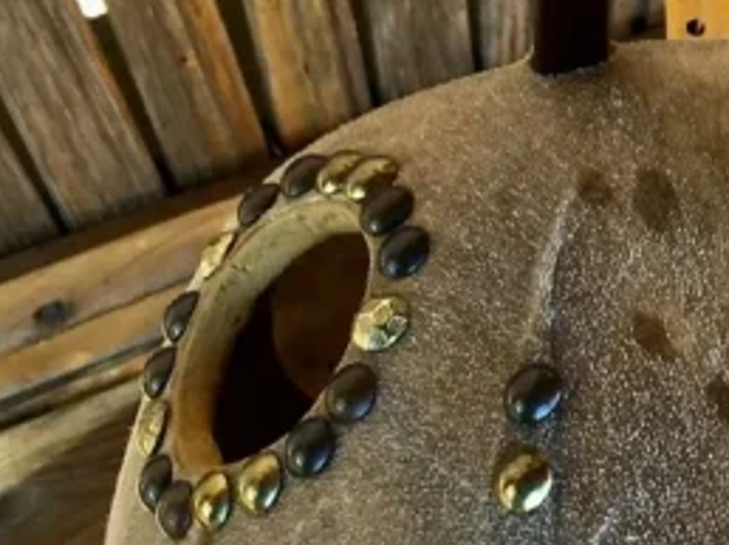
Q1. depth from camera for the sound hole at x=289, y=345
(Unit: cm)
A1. 90.7

